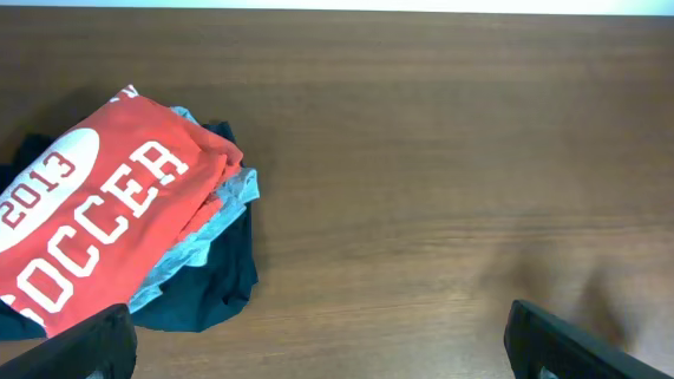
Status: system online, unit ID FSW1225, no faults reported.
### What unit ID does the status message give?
The unit ID is FSW1225.

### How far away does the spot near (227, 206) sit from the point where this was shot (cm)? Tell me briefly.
Estimated at 43.3cm.

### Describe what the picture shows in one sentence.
A small pile of red, light blue and dark fabric items sits on the left of a brown wooden surface, with two dark gripper fingers at the bottom edge.

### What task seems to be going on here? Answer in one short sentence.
The gripper seems to be folding or stacking clothes on a table.

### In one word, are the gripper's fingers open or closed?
Open

